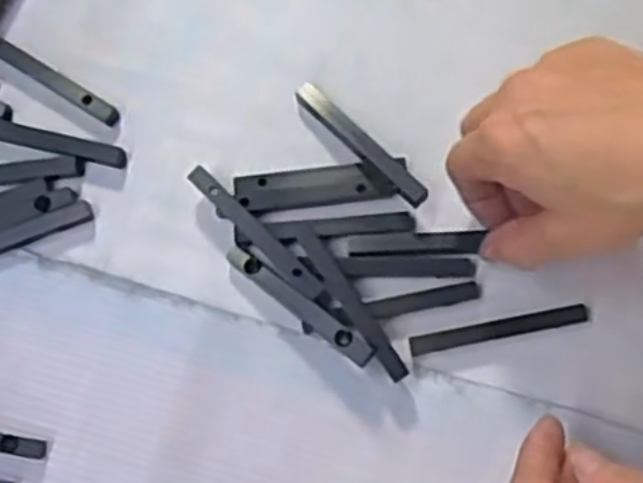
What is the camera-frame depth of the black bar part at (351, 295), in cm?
38.3
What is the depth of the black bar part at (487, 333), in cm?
38.6
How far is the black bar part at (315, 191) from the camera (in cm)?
39.4
